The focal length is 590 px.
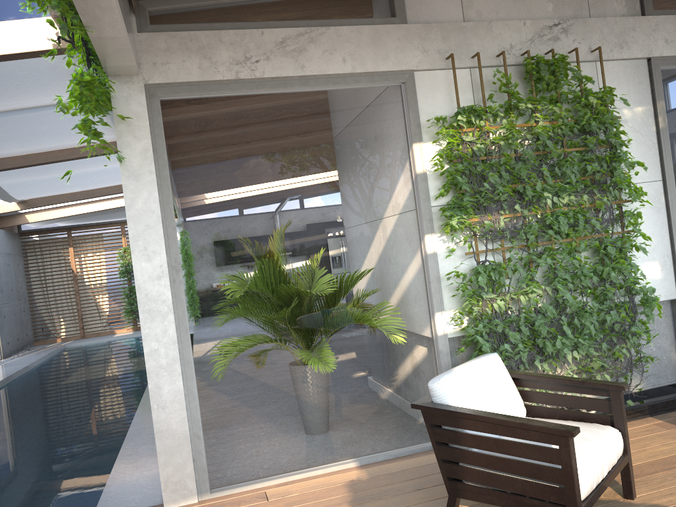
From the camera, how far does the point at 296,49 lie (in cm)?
391

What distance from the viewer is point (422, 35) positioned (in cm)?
413

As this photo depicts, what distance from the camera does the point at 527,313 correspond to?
413 centimetres

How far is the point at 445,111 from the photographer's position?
4.20 meters

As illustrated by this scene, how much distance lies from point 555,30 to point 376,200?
75.2 inches

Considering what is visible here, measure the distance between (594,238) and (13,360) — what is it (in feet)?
41.4

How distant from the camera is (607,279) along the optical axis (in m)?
4.28

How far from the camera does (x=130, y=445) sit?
5215mm

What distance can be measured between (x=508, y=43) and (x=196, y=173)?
2449 mm

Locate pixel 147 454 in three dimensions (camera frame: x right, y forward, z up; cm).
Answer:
(-159, 490, -168)

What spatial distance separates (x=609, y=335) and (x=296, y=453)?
7.89ft

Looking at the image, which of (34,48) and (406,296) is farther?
(34,48)

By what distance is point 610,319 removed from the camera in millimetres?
4213

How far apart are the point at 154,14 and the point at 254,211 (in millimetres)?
1406

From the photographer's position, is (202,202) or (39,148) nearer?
(202,202)

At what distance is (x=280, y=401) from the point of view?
153 inches

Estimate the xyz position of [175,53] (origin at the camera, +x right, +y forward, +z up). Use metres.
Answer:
(-1.04, 3.72, 1.27)

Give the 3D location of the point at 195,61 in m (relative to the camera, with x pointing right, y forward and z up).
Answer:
(-0.91, 3.75, 1.23)

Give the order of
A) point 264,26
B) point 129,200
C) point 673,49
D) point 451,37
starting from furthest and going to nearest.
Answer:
point 673,49 > point 451,37 > point 264,26 > point 129,200

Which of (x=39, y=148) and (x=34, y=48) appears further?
(x=39, y=148)

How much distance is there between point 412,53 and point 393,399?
2416 mm

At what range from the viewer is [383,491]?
3.48 metres

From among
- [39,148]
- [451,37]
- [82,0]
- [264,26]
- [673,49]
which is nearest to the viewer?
[82,0]
